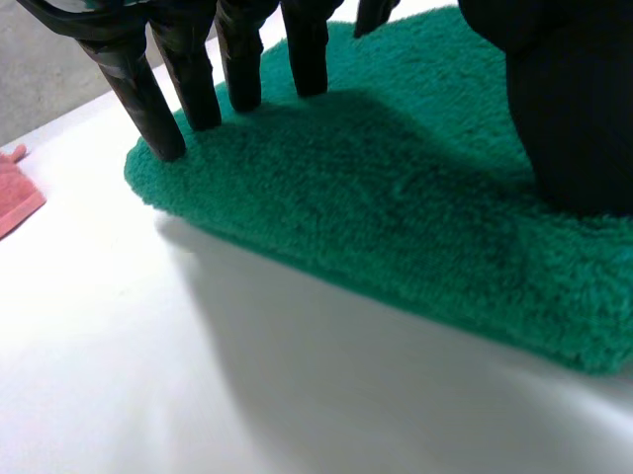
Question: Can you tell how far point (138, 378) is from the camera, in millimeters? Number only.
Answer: 138

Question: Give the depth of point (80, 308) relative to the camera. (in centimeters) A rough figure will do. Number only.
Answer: 18

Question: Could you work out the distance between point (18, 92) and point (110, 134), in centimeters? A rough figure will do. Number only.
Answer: 31

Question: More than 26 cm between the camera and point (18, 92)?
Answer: Yes.

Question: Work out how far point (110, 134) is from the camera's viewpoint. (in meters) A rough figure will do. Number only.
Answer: 0.39

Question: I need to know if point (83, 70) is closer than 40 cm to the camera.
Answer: No.

